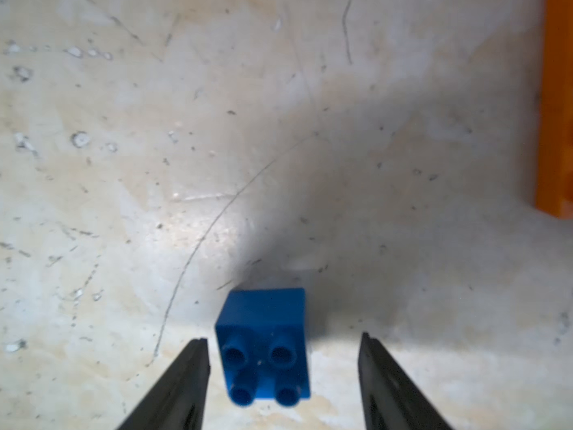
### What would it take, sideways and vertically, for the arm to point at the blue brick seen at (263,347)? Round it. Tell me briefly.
Just 0 cm left and 1 cm up.

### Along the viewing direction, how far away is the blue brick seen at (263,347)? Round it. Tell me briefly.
Close to 9 cm.

